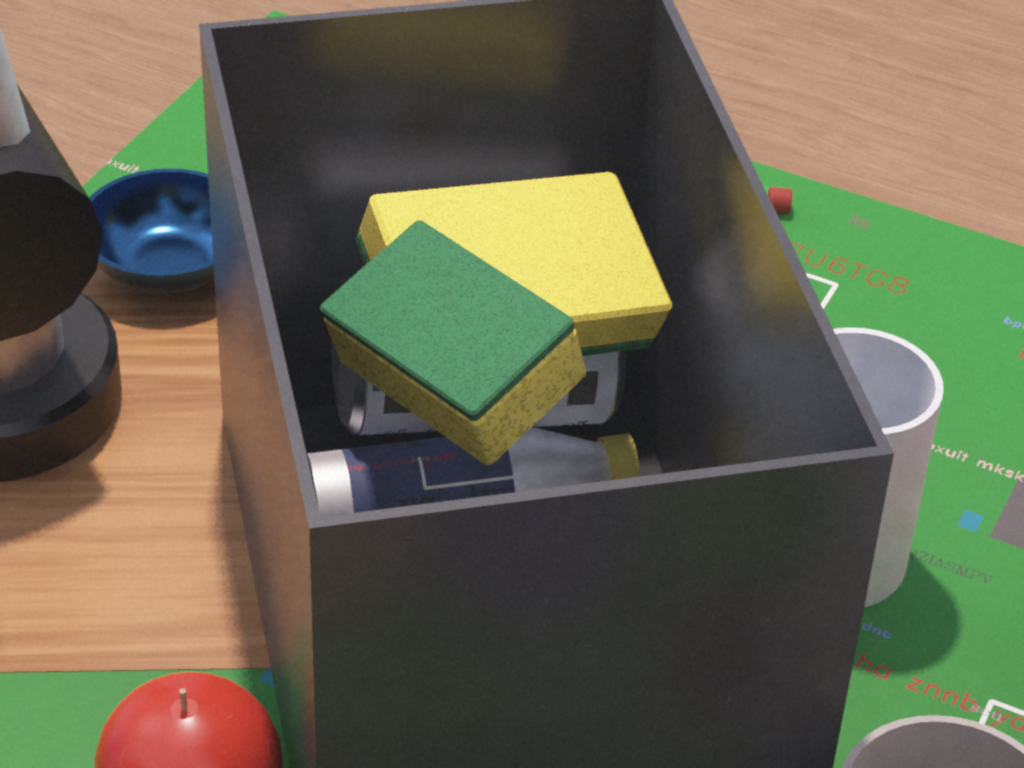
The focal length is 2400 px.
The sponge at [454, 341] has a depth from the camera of 0.895 m.
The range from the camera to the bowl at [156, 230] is 1.236 m.
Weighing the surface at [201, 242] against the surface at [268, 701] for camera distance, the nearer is the surface at [268, 701].
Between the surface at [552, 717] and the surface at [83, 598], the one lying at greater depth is the surface at [83, 598].
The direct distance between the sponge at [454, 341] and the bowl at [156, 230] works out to 0.383 m.
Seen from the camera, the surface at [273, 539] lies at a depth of 0.925 m.
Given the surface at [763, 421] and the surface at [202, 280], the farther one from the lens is the surface at [202, 280].
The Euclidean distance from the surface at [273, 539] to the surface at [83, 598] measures 0.159 m.
